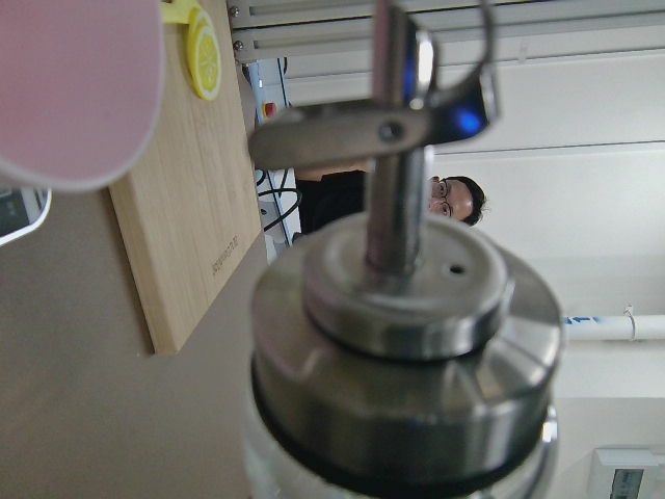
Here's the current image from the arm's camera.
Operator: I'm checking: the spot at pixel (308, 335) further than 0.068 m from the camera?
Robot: Yes.
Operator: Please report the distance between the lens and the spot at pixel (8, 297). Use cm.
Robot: About 21 cm.
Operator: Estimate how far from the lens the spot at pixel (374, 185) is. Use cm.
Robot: About 13 cm.
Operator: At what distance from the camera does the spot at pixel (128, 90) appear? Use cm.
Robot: About 10 cm.
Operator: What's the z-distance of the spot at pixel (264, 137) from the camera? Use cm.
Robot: About 12 cm.
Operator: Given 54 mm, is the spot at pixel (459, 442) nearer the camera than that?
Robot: No.
